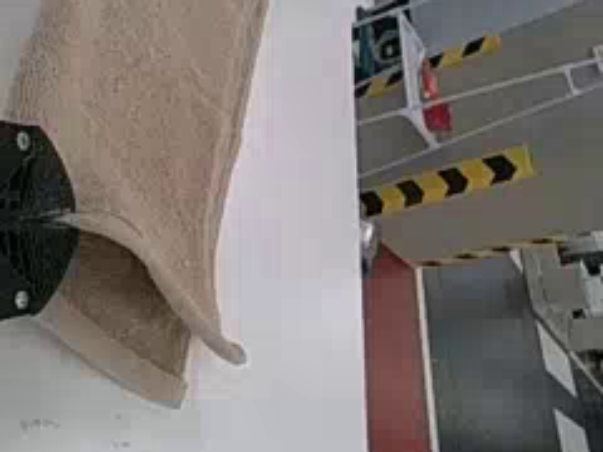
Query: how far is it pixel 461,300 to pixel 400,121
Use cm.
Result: roughly 184.1 cm
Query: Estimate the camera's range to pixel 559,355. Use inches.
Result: roughly 290.7 in
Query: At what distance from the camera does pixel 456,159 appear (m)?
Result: roughly 2.330 m
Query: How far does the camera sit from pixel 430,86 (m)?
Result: roughly 2.288 m
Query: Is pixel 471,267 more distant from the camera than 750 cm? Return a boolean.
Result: false
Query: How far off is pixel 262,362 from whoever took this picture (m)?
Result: roughly 0.390 m
